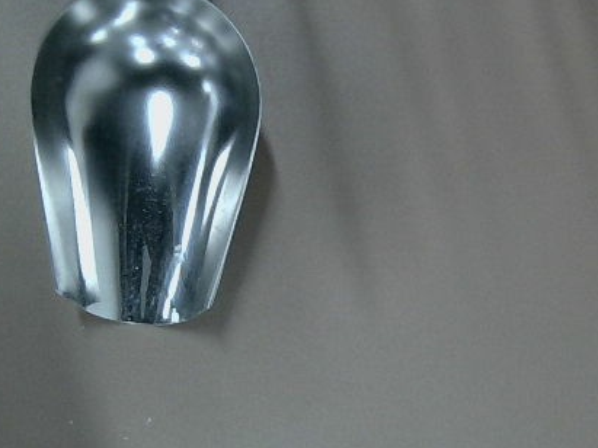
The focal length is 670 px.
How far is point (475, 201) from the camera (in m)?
0.337
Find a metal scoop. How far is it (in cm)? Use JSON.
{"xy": [144, 172], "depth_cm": 29.4}
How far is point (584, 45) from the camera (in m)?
0.343
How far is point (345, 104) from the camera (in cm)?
33.0
